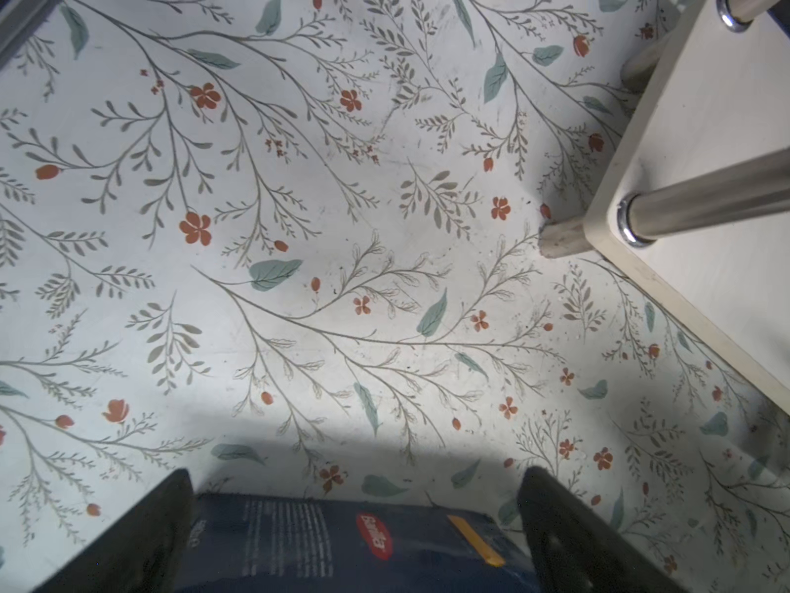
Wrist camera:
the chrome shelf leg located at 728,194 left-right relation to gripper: Right.
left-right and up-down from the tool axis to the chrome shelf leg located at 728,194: Right 6.4 inches, up 2.3 inches.
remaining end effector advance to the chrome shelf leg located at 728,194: 3.4 inches.
